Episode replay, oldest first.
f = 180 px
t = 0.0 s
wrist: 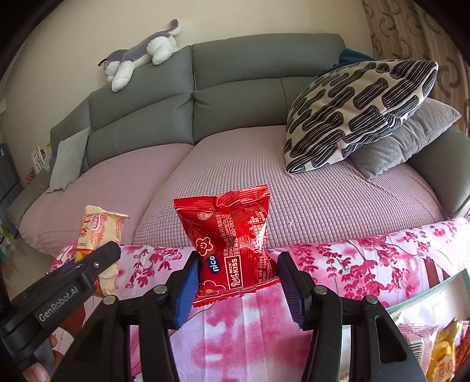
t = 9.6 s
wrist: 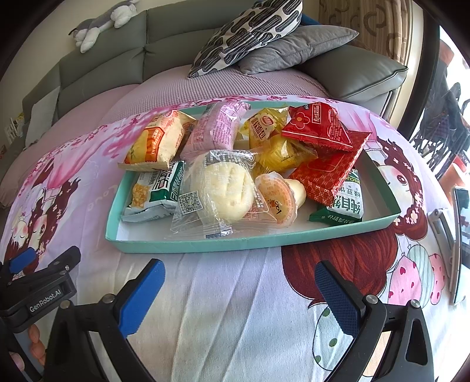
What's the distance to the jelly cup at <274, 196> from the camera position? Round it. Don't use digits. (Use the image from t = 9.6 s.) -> fifteen centimetres
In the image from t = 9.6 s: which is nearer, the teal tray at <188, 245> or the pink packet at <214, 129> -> the teal tray
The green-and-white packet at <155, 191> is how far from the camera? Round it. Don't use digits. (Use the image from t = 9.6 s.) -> fifteen centimetres
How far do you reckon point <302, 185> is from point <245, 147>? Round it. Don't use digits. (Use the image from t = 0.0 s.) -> twenty-four centimetres
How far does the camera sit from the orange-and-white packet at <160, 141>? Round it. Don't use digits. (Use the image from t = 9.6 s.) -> sixteen centimetres
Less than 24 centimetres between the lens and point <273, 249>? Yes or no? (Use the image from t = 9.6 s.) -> yes
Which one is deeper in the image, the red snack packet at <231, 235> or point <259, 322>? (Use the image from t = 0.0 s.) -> point <259, 322>
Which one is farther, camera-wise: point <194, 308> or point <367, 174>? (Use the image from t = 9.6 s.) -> point <367, 174>
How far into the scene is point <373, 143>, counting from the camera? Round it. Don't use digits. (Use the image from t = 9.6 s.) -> twenty-four centimetres
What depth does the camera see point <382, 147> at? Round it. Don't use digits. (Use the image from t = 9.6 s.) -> twenty-three centimetres
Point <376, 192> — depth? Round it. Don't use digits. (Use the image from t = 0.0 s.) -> twenty-seven centimetres
